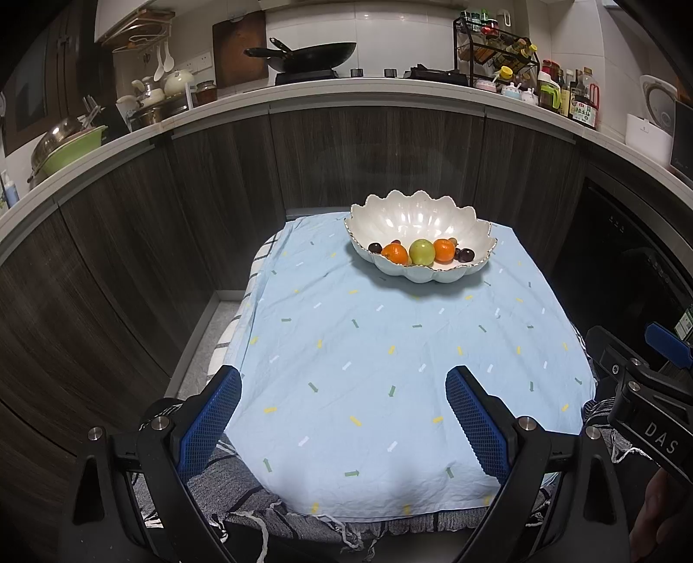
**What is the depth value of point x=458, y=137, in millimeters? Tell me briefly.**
592 mm, roughly.

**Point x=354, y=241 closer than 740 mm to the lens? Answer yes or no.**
yes

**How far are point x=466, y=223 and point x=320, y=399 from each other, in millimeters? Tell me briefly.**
~452 mm

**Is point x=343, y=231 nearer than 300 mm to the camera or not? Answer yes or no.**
no

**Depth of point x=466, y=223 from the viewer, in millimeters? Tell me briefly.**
Estimated at 510 mm.

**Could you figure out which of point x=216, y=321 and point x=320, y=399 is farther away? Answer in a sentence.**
It would be point x=216, y=321.

